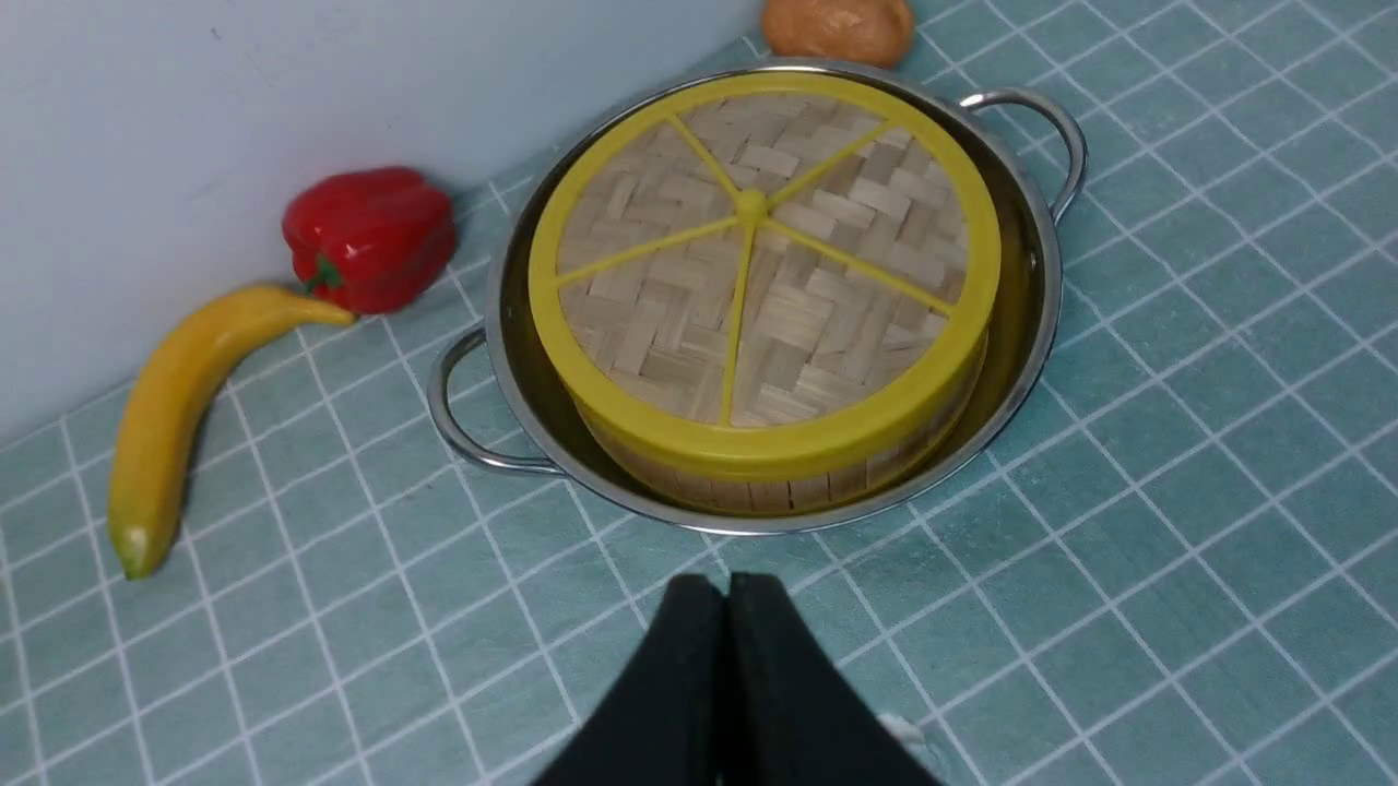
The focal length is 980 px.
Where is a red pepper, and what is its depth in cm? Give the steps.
Position in the image: (366, 222)
Edge pixels: (293, 256), (453, 226)
Size in pixels = sqrt((453 - 293)^2 + (256 - 226)^2) = 163 px
Real size ≈ 8.8 cm
Depth = focal length * real size / size in pixels = 980 * 8.8 / 163 = 52.9 cm
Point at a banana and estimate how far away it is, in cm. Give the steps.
Position in the image: (259, 309)
Edge pixels: (107, 520), (289, 291)
Size in pixels = sqrt((289 - 107)^2 + (520 - 291)^2) = 293 px
Real size ≈ 15.4 cm
Depth = focal length * real size / size in pixels = 980 * 15.4 / 293 = 51.5 cm
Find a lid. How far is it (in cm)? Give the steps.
Position in the image: (765, 254)
Edge pixels: (530, 291), (999, 259)
Size in pixels = sqrt((999 - 530)^2 + (291 - 259)^2) = 470 px
Real size ≈ 21.2 cm
Depth = focal length * real size / size in pixels = 980 * 21.2 / 470 = 44.2 cm
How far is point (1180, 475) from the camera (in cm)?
46.9
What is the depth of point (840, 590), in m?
0.465
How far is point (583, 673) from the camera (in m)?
0.465
